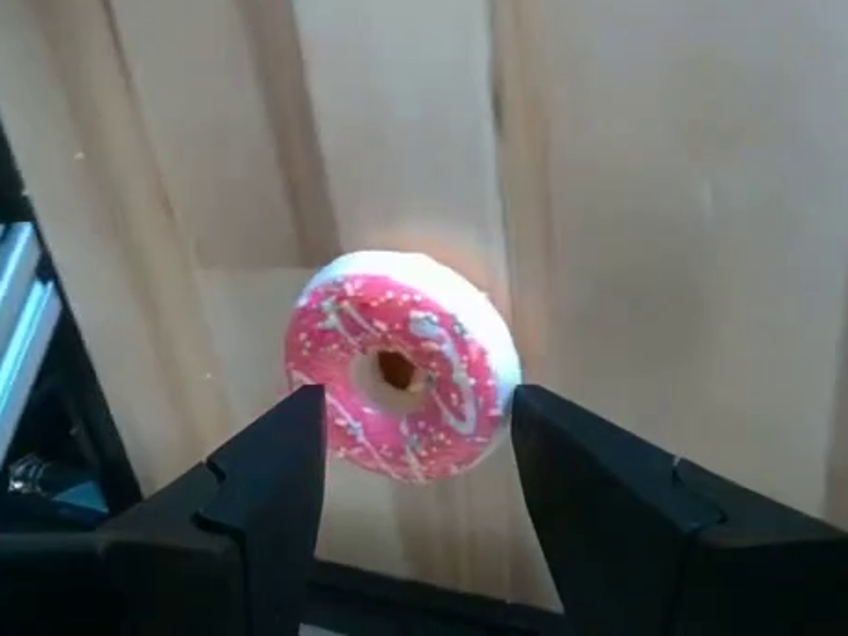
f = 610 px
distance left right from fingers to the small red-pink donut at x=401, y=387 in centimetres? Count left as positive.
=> 0.5
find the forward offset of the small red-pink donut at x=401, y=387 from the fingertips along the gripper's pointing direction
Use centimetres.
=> 1.1
